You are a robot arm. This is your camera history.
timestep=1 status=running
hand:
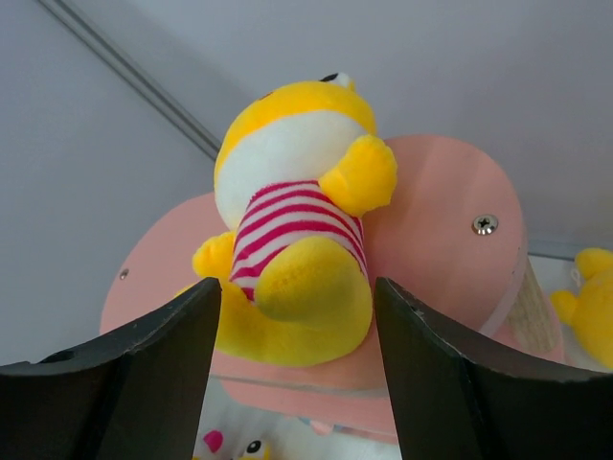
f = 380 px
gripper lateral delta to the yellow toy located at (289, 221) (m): 0.004 to the left
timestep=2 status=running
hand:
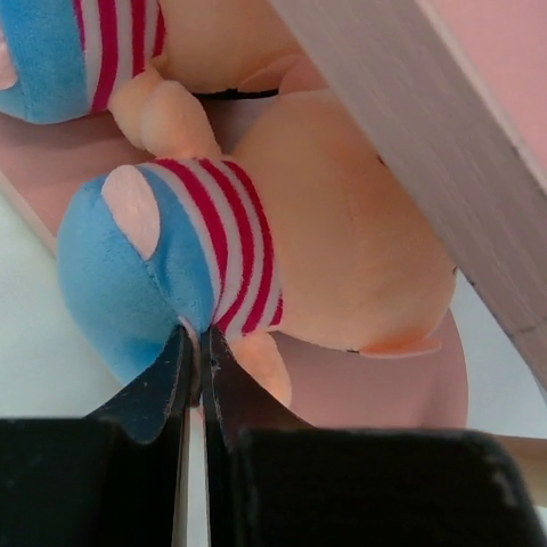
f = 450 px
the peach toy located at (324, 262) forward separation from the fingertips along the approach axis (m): 0.021
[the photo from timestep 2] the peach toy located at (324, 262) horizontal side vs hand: right
